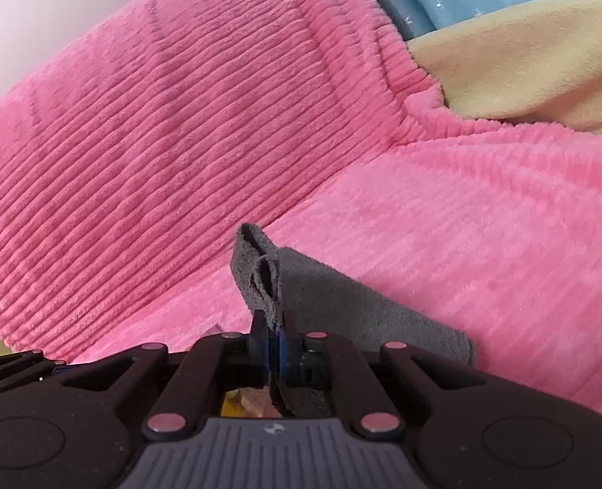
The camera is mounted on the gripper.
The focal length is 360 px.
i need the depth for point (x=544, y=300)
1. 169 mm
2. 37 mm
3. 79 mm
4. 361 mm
1.
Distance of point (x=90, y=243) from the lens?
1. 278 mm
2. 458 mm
2.
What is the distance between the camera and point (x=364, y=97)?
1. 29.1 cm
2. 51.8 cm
2.
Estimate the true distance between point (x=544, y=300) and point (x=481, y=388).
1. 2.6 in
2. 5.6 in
2.
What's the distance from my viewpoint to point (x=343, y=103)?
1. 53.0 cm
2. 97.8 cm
1.
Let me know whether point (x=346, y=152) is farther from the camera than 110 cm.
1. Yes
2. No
2.
